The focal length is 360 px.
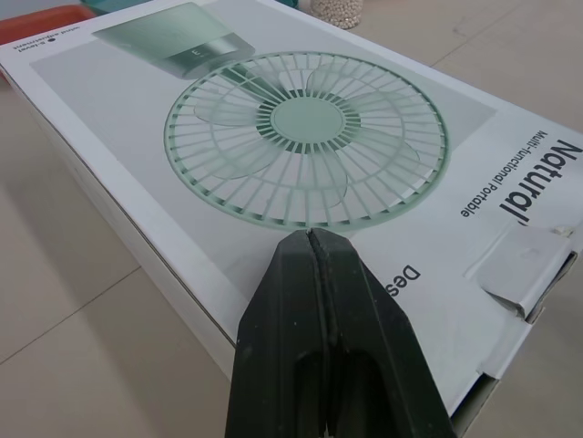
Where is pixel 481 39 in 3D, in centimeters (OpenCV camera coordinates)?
(17.8, -16.9, 33.7)

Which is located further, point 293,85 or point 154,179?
point 293,85

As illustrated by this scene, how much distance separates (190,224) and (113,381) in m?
0.098

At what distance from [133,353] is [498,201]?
0.164m

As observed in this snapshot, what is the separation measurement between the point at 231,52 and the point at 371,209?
0.113 m

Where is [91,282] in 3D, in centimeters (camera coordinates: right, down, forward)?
(-10.6, 3.4, 18.7)

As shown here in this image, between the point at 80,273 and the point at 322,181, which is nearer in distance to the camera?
the point at 322,181

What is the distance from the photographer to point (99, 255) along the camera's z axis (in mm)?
198

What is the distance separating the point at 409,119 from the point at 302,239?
0.079 metres

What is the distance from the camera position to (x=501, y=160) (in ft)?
0.424

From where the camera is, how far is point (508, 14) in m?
0.371

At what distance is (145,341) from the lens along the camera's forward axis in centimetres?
16.8

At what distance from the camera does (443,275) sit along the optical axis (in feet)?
0.328

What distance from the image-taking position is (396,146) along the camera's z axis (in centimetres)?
13.3

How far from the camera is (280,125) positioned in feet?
0.455

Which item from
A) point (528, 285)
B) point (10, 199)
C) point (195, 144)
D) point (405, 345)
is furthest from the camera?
point (10, 199)

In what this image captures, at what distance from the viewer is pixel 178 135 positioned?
0.438ft

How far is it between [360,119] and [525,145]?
63 millimetres

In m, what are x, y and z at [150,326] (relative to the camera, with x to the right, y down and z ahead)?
(-0.069, 0.052, 0.172)

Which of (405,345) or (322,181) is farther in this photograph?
(322,181)

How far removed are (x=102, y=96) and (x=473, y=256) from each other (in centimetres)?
15.3

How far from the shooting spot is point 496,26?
0.354 m

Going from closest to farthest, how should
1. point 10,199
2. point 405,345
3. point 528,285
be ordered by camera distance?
point 405,345
point 528,285
point 10,199
